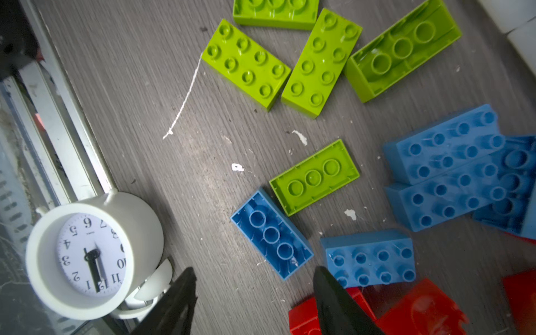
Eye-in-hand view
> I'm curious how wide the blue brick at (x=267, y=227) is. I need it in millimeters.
Best guess: 35 mm.
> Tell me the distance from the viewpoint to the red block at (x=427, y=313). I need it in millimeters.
It's roughly 125 mm from the lens.
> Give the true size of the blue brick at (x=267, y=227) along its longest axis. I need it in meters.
around 0.06 m
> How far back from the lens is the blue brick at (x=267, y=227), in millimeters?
Close to 146 mm.
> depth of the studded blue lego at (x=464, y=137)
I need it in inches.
5 in from the camera.
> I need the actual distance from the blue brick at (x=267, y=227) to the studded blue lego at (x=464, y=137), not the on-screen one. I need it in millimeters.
They're about 151 mm apart.
